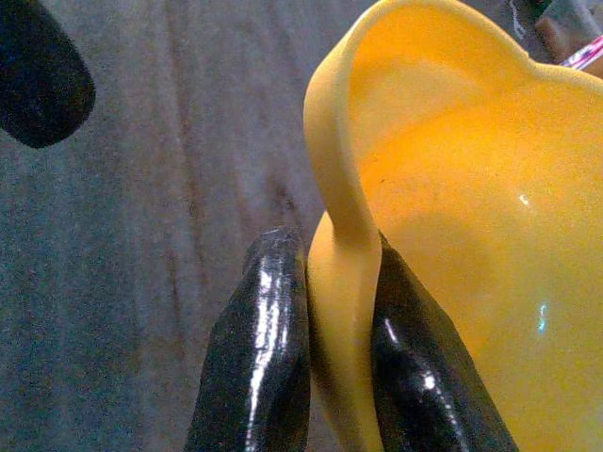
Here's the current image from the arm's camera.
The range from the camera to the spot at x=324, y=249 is 7 centimetres.
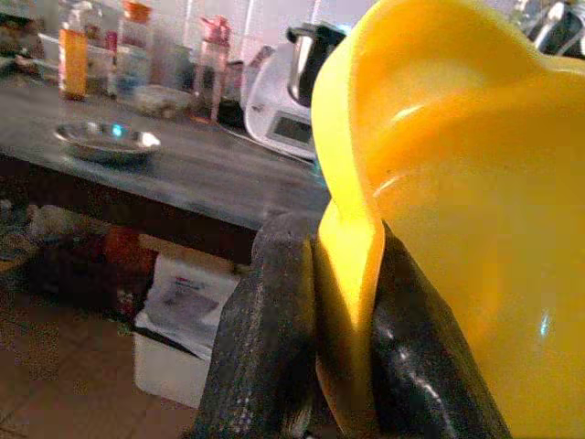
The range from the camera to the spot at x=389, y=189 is 12 centimetres.
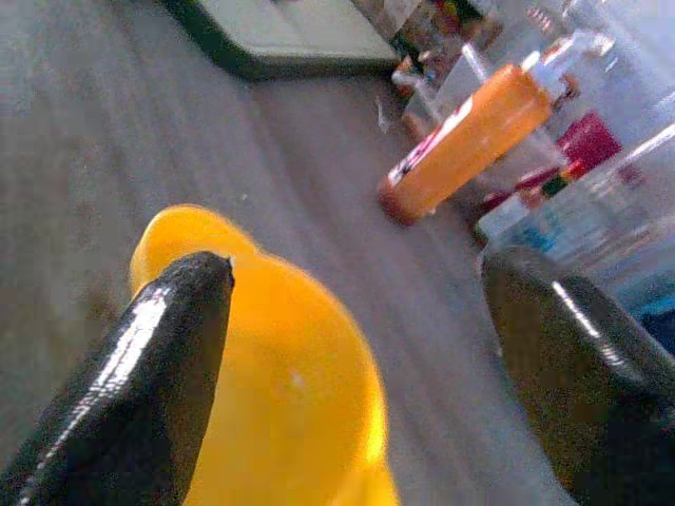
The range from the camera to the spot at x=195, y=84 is 26 centimetres.
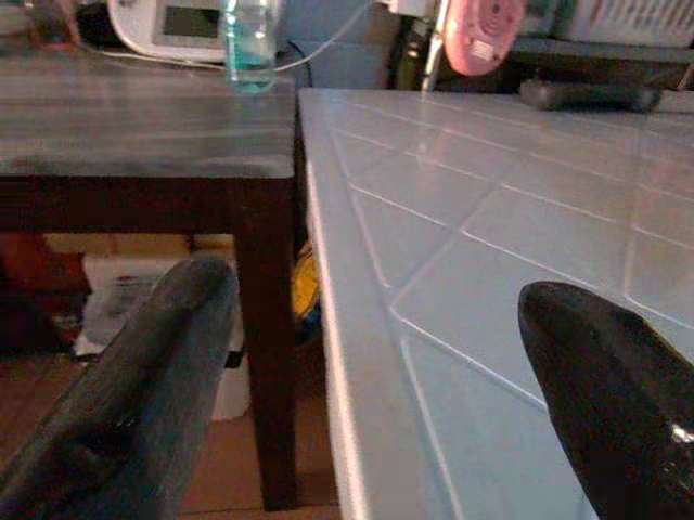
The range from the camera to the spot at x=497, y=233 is 31 centimetres.
